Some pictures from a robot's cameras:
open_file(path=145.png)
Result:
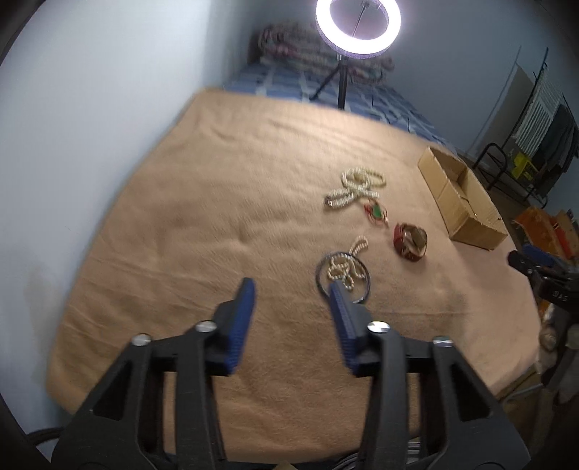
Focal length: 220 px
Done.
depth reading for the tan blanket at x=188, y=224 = 0.268 m
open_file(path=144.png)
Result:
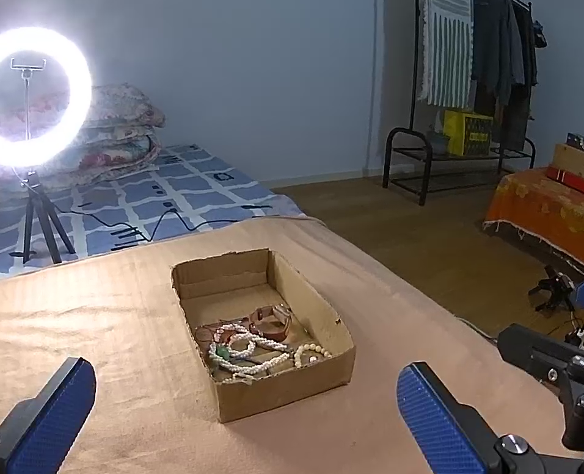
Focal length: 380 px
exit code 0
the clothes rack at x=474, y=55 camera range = 2.027 m
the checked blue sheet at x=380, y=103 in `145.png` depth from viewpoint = 0.890 m
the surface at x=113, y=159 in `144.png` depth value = 1.179 m
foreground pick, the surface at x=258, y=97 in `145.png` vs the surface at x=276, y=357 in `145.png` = the surface at x=276, y=357 in `145.png`
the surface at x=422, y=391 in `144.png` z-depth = 0.099 m
